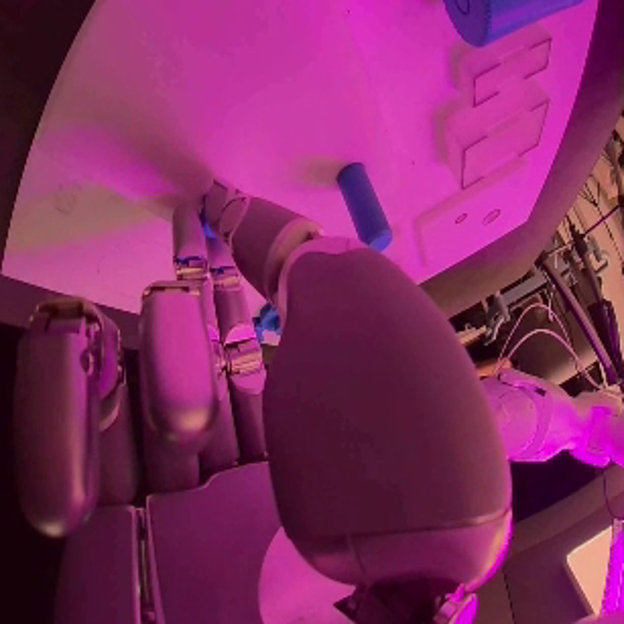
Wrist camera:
Operator: Measure the straight-line distance from the lone peg located at (x=364, y=206) to the surface at (x=106, y=240).
Robot: 0.153 m
Operator: Let me know the depth of the surface at (x=137, y=51).
Robot: 0.068 m
Operator: Give me the depth of the lone peg located at (x=364, y=206).
Robot: 0.132 m
Operator: Is the surface at (x=106, y=240) nearer than 0.08 m to the camera or not?
Robot: no
Operator: what is the distance from camera to the surface at (x=307, y=175) minus the distance to the surface at (x=320, y=116)
Robot: 0.027 m
Operator: Are the camera and the surface at (x=476, y=293) separated by more than 0.27 m?
Robot: yes
